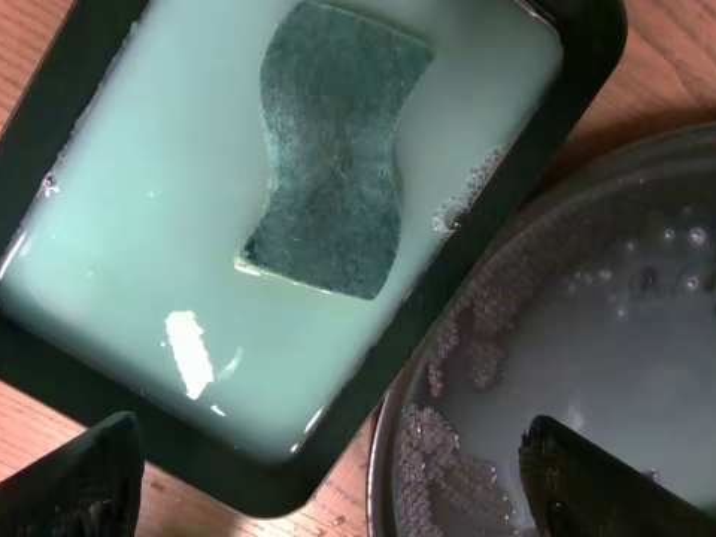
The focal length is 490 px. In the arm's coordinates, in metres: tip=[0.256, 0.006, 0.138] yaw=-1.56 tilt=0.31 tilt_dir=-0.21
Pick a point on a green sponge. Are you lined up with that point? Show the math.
Green sponge: pixel (345, 66)
Where the gripper would land: (311, 293)
Offset right in the picture ~ 0.013 m
Offset up in the picture ~ 0.100 m
Picture right, in the arm's axes = (cos(yaw), sin(yaw)) = (cos(-1.56), sin(-1.56)) = (0.011, -1.000)
Picture up, in the arm's axes = (-sin(yaw), cos(yaw)) = (1.000, 0.011)
Move = offset right * picture right + offset up * picture up = 0.013 * (0.011, -1.000) + 0.100 * (1.000, 0.011) = (0.100, -0.012) m
New position = tip + move = (0.256, 0.006) + (0.100, -0.012) = (0.356, -0.006) m
Distance to move = sqrt(0.100**2 + (-0.012)**2) = 0.101 m
Lined up (within 0.02 m)? 0.101 >= 0.02, so no
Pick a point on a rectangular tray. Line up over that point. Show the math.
Rectangular tray: pixel (264, 491)
Where the gripper would land: (311, 293)
Offset right in the picture ~ -0.023 m
Offset up in the picture ~ -0.099 m
Picture right, in the arm's axes = (cos(yaw), sin(yaw)) = (cos(-1.56), sin(-1.56)) = (0.011, -1.000)
Picture up, in the arm's axes = (-sin(yaw), cos(yaw)) = (1.000, 0.011)
Move = offset right * picture right + offset up * picture up = -0.023 * (0.011, -1.000) + (-0.099) * (1.000, 0.011) = (-0.099, 0.022) m
New position = tip + move = (0.256, 0.006) + (-0.099, 0.022) = (0.157, 0.028) m
Distance to move = sqrt((-0.099)**2 + 0.022**2) = 0.101 m
Lined up before moving (within 0.02 m)? 0.101 >= 0.02, so no
